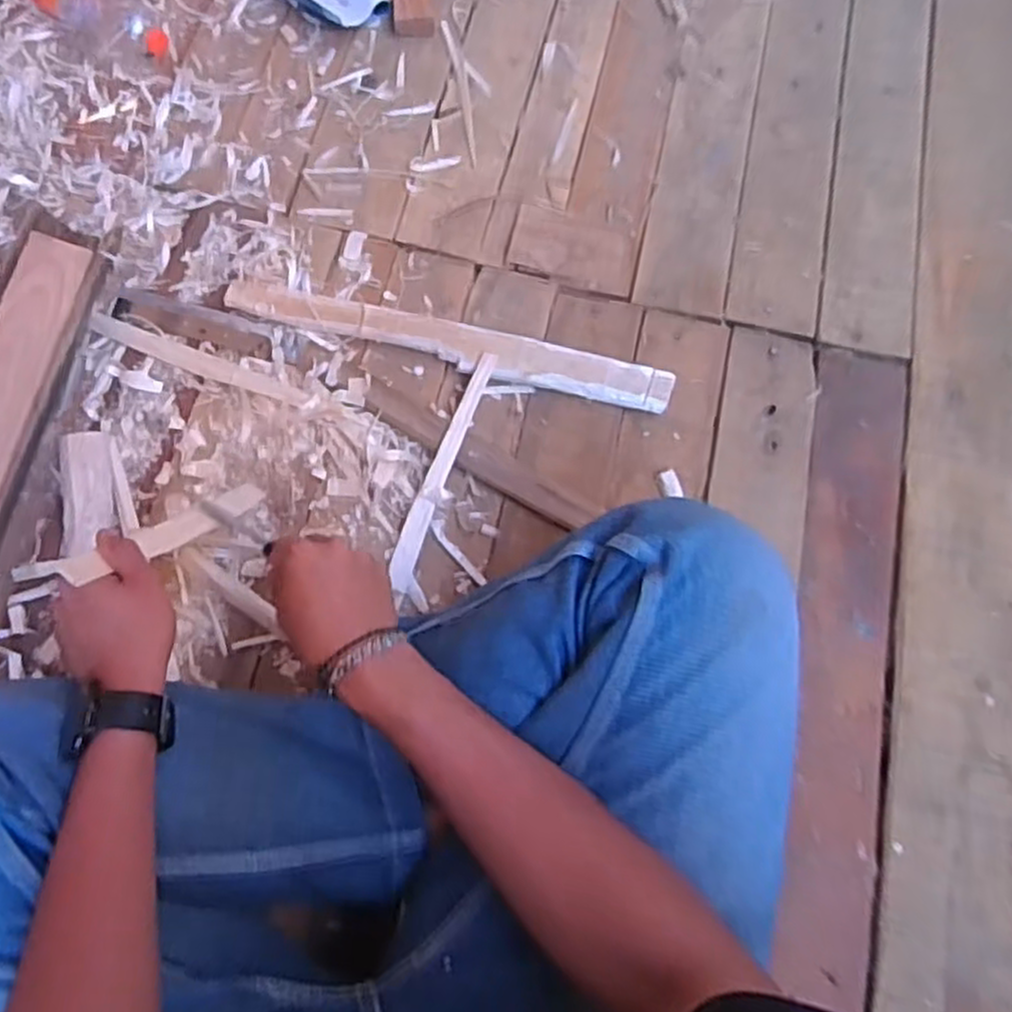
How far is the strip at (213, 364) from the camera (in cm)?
77.1
